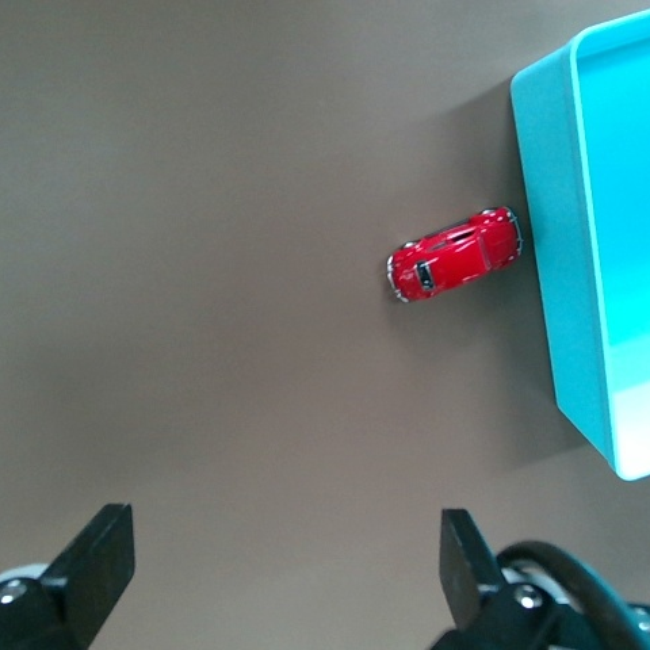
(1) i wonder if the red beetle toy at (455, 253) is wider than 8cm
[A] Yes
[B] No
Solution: [B] No
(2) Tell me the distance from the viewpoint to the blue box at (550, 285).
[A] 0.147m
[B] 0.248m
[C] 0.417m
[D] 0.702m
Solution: [C] 0.417m
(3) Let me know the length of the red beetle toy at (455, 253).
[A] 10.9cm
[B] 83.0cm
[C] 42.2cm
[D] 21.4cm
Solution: [A] 10.9cm
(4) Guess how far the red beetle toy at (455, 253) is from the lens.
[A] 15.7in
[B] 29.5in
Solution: [A] 15.7in
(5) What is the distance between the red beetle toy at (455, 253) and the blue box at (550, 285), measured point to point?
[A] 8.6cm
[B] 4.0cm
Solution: [A] 8.6cm
